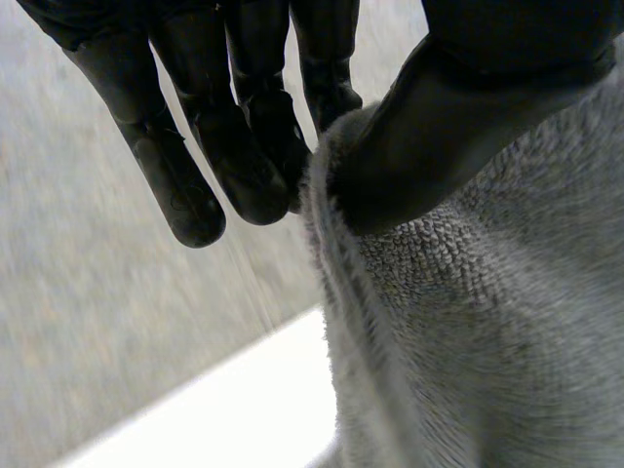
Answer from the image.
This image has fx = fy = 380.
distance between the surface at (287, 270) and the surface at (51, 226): 36.4 cm.
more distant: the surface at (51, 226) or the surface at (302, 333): The surface at (302, 333).
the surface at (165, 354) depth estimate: 58.2 cm.
